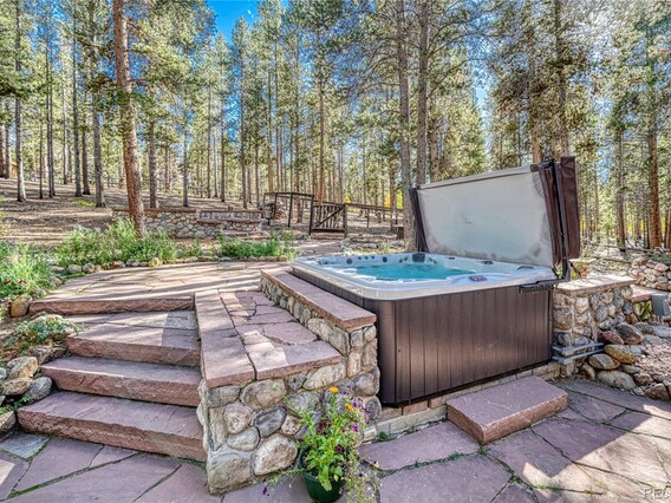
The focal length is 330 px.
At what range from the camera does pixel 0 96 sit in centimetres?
717

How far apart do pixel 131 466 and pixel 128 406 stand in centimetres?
46

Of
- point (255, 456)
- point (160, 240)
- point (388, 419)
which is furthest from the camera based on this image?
point (160, 240)

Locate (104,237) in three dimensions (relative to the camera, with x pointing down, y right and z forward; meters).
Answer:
(-0.23, -3.90, 5.68)

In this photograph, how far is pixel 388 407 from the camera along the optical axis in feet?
6.86

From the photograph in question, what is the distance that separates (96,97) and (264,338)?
6.66 meters

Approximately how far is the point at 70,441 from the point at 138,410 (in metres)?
0.43

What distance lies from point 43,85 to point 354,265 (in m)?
10.4

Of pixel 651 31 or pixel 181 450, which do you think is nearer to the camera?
pixel 181 450

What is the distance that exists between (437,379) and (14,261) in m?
4.62

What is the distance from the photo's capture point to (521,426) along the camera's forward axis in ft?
6.89

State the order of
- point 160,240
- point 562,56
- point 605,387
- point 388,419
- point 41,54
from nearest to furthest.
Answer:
point 388,419 → point 605,387 → point 160,240 → point 562,56 → point 41,54

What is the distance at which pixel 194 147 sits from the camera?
971 inches

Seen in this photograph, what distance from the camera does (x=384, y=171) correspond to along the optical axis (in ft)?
64.6

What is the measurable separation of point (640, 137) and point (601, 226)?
57.2 ft

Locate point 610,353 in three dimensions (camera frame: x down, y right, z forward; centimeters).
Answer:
(90, 242, 286)

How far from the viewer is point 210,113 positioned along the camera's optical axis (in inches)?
724

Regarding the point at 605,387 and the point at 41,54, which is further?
the point at 41,54

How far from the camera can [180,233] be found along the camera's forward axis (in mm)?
9876

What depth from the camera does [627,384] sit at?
2613 millimetres

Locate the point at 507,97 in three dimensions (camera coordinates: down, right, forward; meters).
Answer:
(-3.92, 4.37, 8.33)

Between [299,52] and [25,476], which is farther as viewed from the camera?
[299,52]

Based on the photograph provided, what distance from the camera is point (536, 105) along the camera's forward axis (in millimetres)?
8089
